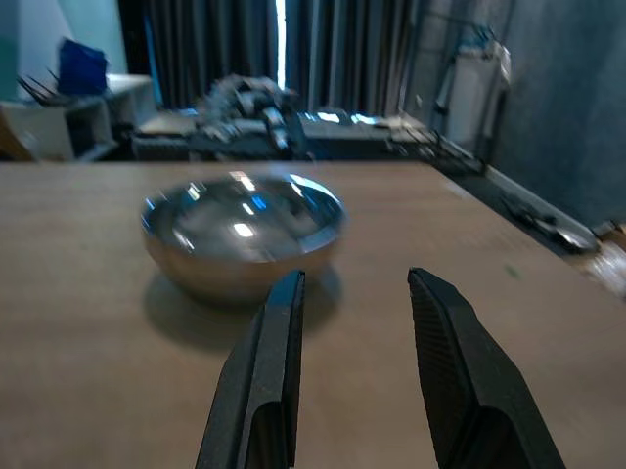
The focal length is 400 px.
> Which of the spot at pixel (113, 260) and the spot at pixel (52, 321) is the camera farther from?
The spot at pixel (113, 260) is the more distant one.
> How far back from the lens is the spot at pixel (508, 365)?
7.3 centimetres.
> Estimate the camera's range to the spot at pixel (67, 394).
I'd estimate 23.6 centimetres.
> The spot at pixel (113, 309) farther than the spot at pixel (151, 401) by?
That's about 7.6 centimetres.
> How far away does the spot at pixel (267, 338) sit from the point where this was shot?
Looks like 7.6 centimetres.
